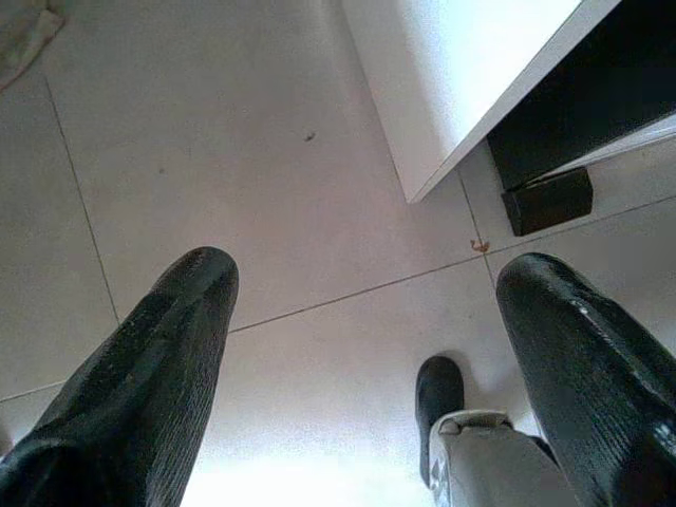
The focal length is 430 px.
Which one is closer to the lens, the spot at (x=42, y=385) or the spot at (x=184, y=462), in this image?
The spot at (x=184, y=462).

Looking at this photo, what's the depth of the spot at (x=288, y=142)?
0.66 metres.

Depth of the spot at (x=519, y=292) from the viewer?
0.10 metres.

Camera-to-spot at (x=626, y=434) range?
0.06 metres.

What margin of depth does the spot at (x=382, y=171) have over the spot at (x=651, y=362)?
0.59 metres.

